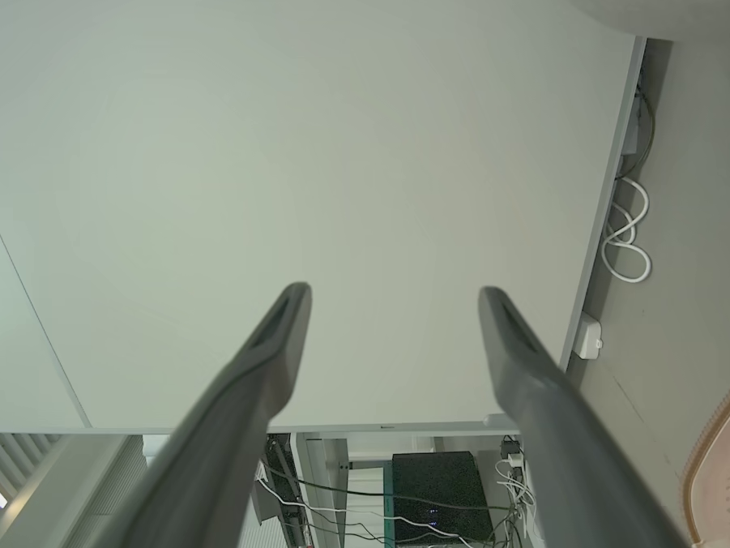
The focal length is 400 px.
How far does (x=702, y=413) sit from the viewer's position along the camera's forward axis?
0.57 metres

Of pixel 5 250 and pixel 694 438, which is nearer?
pixel 694 438

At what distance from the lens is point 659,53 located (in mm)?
649

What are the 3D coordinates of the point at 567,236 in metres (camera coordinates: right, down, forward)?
(0.404, -0.075, 0.763)

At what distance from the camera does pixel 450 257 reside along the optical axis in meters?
0.79

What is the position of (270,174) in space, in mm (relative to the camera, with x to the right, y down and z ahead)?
(-168, -176, 724)

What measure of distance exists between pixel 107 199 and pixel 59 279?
22.0 cm

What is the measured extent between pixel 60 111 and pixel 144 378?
583 mm

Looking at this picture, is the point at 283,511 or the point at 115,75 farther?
the point at 283,511

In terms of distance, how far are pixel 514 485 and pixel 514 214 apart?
1.09m

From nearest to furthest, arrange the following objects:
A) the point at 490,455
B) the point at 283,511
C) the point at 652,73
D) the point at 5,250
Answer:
the point at 652,73 < the point at 5,250 < the point at 283,511 < the point at 490,455

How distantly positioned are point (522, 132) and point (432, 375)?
0.57 m

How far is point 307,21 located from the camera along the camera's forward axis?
2.002 feet

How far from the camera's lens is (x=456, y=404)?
989 millimetres

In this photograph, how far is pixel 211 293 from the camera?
2.762 ft

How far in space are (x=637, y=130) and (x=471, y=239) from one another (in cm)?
37.3

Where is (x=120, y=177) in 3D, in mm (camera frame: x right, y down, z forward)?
(-429, -168, 726)

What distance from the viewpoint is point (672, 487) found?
62.7 centimetres

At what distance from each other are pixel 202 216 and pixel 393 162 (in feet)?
1.20

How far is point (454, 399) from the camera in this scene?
3.207ft

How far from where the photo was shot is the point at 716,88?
0.53 m

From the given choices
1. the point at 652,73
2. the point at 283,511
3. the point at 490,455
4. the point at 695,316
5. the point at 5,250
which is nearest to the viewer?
the point at 695,316

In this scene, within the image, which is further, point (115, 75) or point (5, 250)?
point (5, 250)
